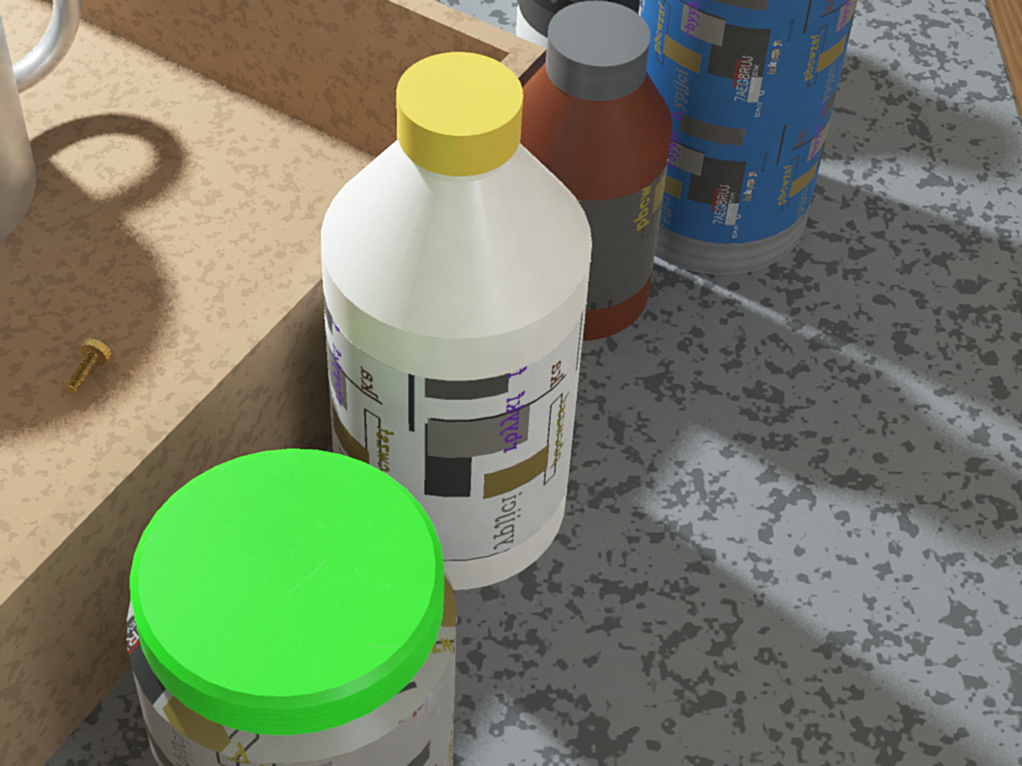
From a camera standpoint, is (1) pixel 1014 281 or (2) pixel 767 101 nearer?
(2) pixel 767 101

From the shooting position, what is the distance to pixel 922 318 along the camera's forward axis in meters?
0.60

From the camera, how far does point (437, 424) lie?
467 mm

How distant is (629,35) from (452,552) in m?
0.16

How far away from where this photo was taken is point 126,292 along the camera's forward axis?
59.3 cm

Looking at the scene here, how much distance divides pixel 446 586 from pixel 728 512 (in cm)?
15.4

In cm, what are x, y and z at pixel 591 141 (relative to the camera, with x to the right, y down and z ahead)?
(2.4, -7.1, 53.1)

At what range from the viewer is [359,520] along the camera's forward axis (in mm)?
406

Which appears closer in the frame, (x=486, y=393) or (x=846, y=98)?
(x=486, y=393)

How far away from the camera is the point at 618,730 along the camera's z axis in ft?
1.64

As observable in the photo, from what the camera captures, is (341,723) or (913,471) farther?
(913,471)

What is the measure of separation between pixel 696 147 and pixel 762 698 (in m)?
0.18

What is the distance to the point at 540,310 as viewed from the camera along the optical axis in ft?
1.47

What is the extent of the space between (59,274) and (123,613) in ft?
0.51

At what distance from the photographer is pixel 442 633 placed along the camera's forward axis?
40.8 cm

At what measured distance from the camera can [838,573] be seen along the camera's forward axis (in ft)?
1.76

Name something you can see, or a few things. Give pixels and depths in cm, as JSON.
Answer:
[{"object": "bolt", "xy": [91, 358], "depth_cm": 56.7}, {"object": "bottle", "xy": [604, 149], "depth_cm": 53.2}]

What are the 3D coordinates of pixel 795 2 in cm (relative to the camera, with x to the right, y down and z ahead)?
(8.3, -11.2, 52.6)
